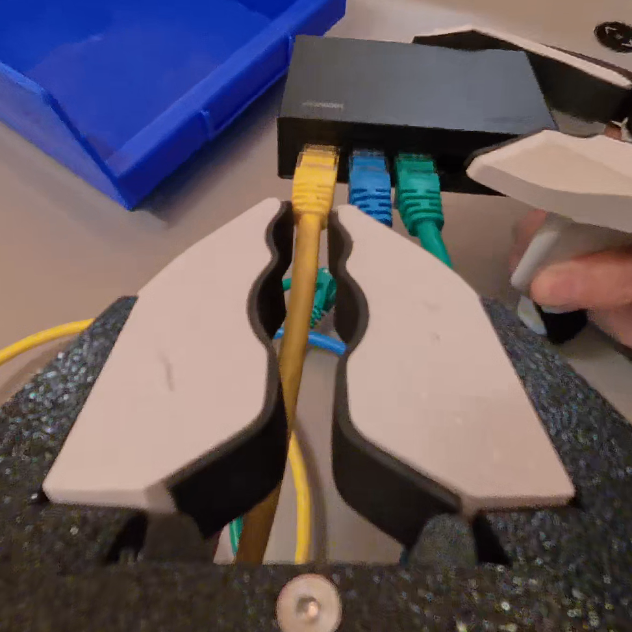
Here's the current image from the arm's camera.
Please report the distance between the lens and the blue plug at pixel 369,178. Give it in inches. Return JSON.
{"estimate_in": 6}
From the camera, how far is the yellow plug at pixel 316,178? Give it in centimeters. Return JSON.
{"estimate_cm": 14}
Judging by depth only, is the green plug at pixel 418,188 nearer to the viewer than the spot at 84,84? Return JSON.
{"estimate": true}
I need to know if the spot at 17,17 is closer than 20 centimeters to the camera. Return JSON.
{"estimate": false}
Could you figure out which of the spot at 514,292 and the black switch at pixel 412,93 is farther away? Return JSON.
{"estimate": "spot at 514,292"}
